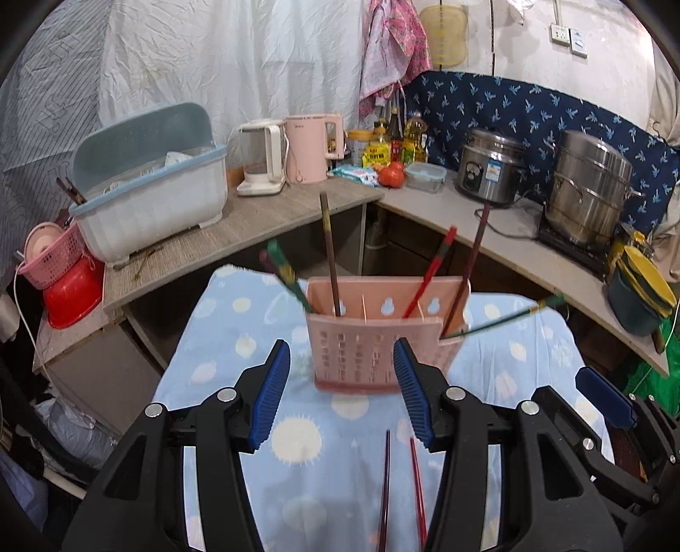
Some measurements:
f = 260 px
So which is further, pixel (357, 475) or pixel (313, 254)? Tell me briefly.
pixel (313, 254)
Checking: how far is pixel (264, 407) from my camera right now? Answer in inches. Tell me briefly.
Roughly 3.1 inches from the viewpoint.
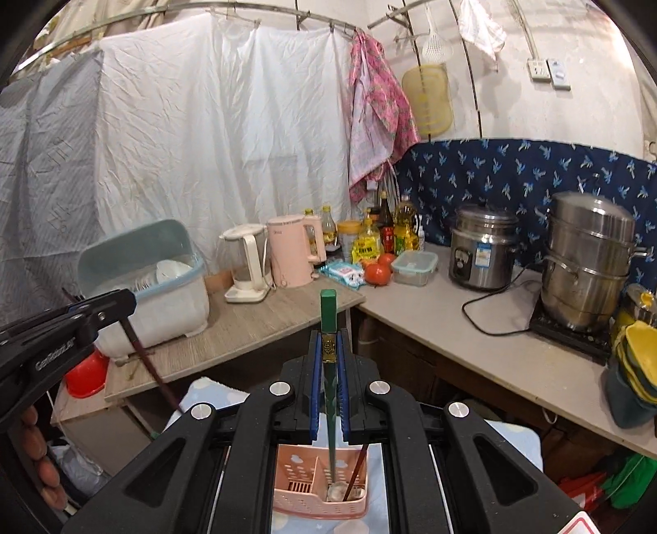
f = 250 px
So which is further, pixel (198, 304) or pixel (341, 212)? Tell me briefly.
pixel (341, 212)
Checking: how far is pixel (187, 418) from my camera right now? Answer in inches. Tell me briefly.
Roughly 2.2 inches from the viewpoint.
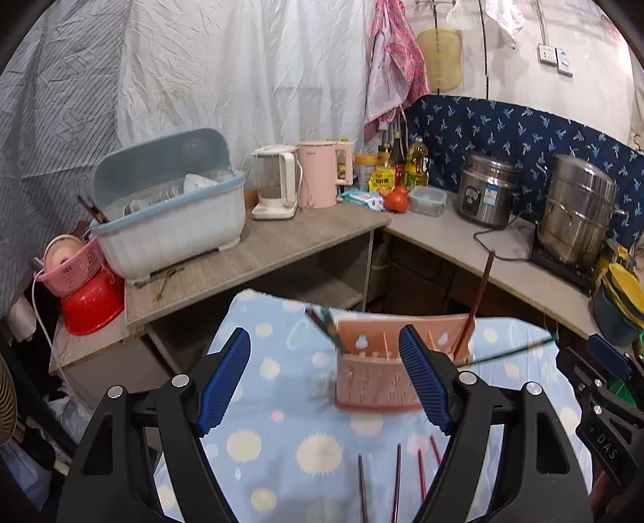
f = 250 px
So which is further, pixel (520, 174) or pixel (159, 277)? Tell me briefly.
pixel (520, 174)
Checking: how far is pixel (333, 264) from my camera right now? Answer in inches. Tell me briefly.
Roughly 43.0 inches from the viewpoint.
